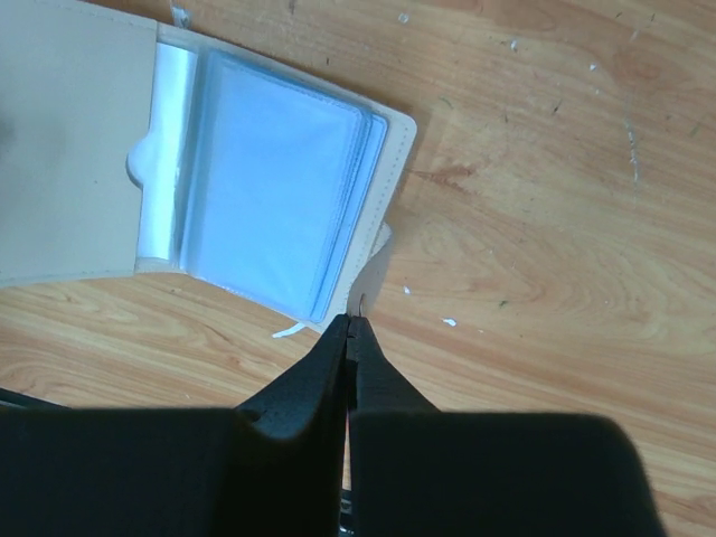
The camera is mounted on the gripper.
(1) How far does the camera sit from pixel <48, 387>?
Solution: 27.6 centimetres
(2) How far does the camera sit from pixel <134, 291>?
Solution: 23.6 centimetres
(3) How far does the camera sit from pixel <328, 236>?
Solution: 19.9 centimetres
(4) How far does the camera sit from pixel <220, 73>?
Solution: 17.6 centimetres
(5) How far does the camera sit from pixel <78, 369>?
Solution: 26.6 centimetres
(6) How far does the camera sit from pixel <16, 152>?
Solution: 16.3 centimetres
